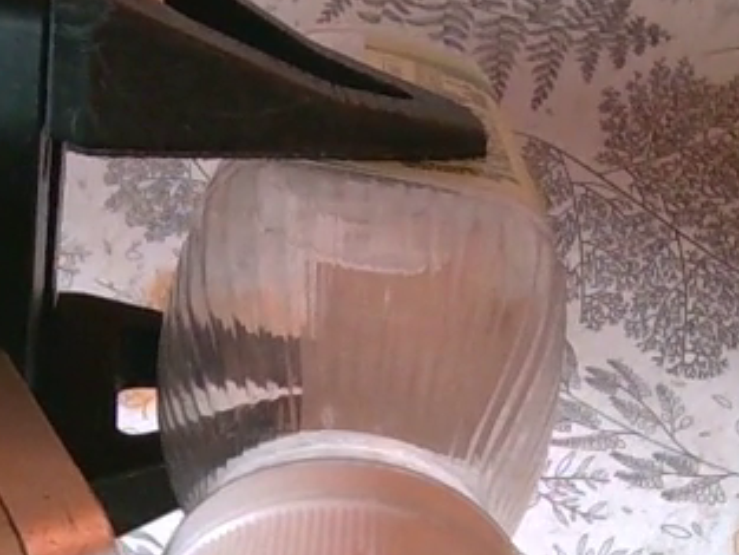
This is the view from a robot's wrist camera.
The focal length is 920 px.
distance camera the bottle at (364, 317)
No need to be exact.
About 12 cm.

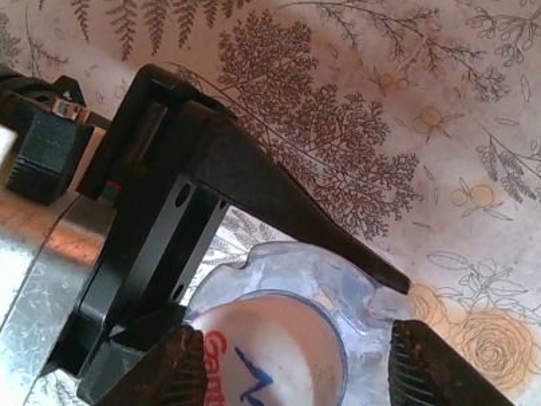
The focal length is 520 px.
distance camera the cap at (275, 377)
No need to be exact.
About 11 cm.

